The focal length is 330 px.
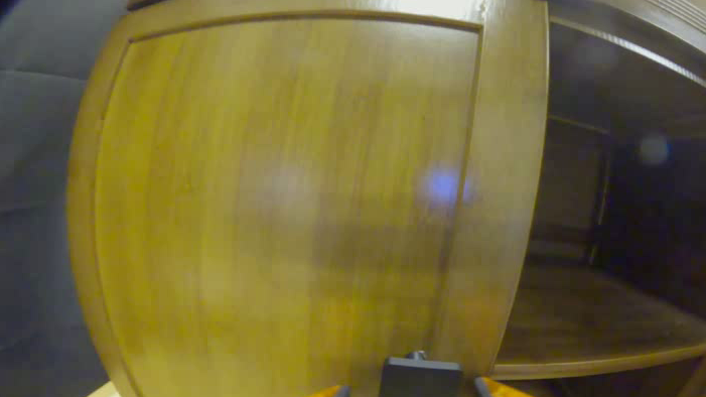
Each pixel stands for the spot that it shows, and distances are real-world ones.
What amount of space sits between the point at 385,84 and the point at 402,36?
0.072 feet

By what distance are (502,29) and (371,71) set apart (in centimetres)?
5.2

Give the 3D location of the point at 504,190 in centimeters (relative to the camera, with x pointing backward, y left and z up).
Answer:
(-9.9, -5.0, 0.3)

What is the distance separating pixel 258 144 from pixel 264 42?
1.77 inches

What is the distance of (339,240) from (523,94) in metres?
0.09

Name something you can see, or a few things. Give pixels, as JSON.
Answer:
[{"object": "wooden shelf", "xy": [603, 323]}]

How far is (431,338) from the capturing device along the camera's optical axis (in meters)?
0.11

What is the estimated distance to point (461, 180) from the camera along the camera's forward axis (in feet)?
0.33

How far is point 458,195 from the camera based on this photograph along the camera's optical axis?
0.10 m

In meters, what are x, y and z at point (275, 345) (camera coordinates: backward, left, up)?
(-0.116, 0.034, -0.066)

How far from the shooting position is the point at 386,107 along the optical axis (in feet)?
0.34

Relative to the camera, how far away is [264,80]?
10.5cm

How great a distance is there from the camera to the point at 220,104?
108 mm

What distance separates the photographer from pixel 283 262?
0.367 feet

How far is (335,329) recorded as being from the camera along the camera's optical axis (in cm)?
11.3
